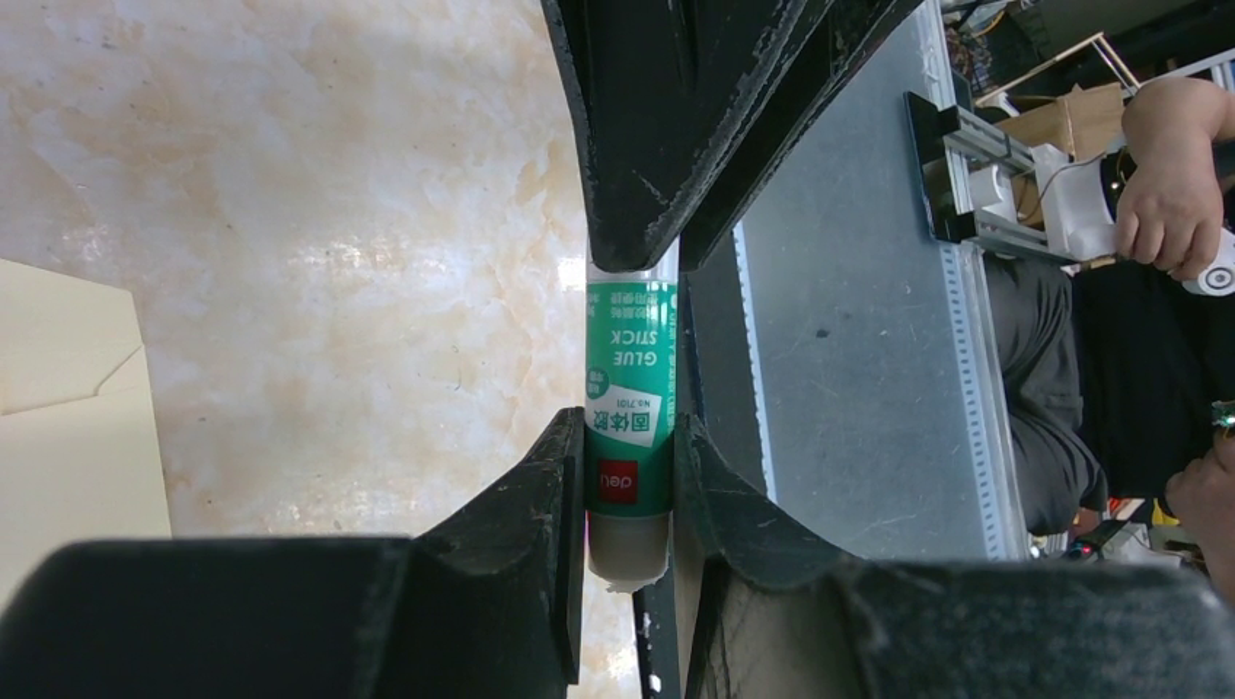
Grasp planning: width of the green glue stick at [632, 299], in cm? A gripper closing on the green glue stick at [632, 299] needs an opening of about 1.8 cm.
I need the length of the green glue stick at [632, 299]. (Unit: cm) The actual length of the green glue stick at [632, 299] is close to 6.6 cm.
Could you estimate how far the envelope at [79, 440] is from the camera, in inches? From the viewpoint of this photo, the envelope at [79, 440] is 8.1 in away.
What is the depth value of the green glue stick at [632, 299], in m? The range from the camera to the green glue stick at [632, 299] is 0.125 m.
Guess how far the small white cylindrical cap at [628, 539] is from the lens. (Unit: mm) The distance from the camera to the small white cylindrical cap at [628, 539] is 128 mm.
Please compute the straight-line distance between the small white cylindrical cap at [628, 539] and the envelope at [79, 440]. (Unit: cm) distance from the small white cylindrical cap at [628, 539] to the envelope at [79, 440] is roughly 19.7 cm
